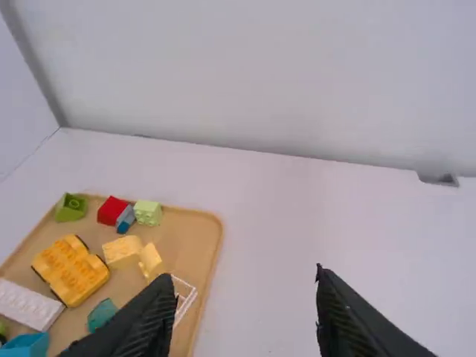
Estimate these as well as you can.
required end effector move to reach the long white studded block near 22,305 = 25.3 cm left, 19.9 cm down, 16.2 cm forward
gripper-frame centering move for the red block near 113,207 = 19.1 cm left, 14.7 cm down
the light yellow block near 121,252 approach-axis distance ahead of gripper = 22.2 cm
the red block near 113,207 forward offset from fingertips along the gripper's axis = 29.0 cm
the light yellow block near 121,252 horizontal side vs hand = left
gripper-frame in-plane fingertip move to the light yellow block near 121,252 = 15.7 cm left, 17.2 cm down
